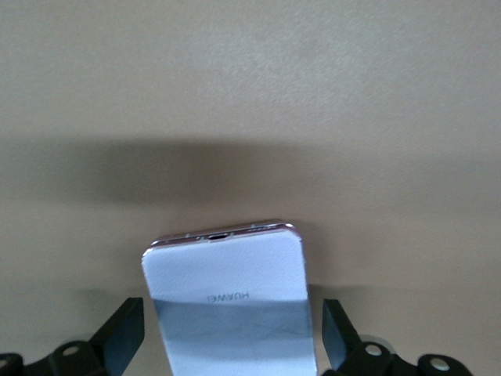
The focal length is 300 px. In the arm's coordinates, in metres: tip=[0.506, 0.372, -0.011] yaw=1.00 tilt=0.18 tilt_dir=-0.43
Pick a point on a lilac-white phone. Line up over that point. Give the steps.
Lilac-white phone: at (231, 306)
Spot straight below the gripper: (233, 306)
Gap right in the image ≈ 0.000 m
Gap up in the image ≈ 0.014 m
Image right, in the arm's axes = (cos(yaw), sin(yaw)) = (cos(1.00), sin(1.00)) = (0.540, 0.841)
Image up, in the arm's axes = (-sin(yaw), cos(yaw)) = (-0.841, 0.540)
Move = gap right × image right + gap up × image up = 0.000 × (0.540, 0.841) + 0.014 × (-0.841, 0.540) = (-0.012, 0.008) m
Target = tip + move = (0.506, 0.372) + (-0.012, 0.008) = (0.494, 0.380) m
Length of the move = √((-0.012)² + 0.008²) = 0.014 m
Already lined up (within 0.02 m)? 0.014 < 0.02, so yes
